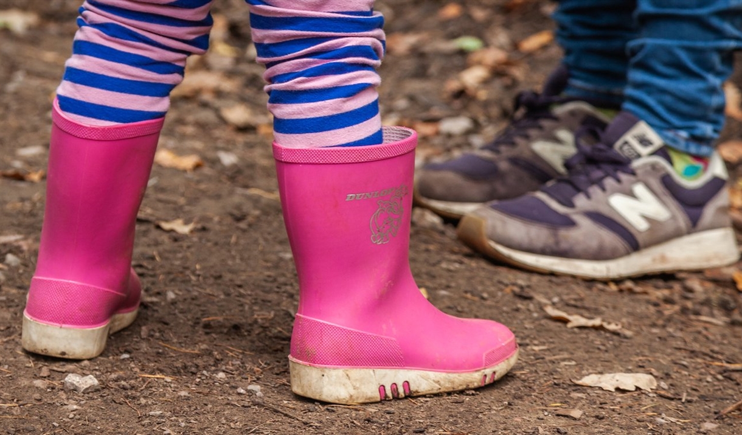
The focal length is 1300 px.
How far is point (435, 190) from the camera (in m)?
1.227
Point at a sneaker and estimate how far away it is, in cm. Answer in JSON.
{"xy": [512, 154], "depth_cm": 124.6}
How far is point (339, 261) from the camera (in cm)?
85.4
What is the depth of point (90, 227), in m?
0.882
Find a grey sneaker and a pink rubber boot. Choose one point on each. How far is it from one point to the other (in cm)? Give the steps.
Grey sneaker: pixel (613, 215), depth ≈ 114.3 cm
Pink rubber boot: pixel (371, 283), depth ≈ 86.1 cm
Gap across the image ≈ 21.9 cm
Depth gap = 114.3 − 86.1 = 28.2 cm
Total distance = √(gap across the image² + depth gap²) = √(21.9² + 28.2²) = 35.7 cm
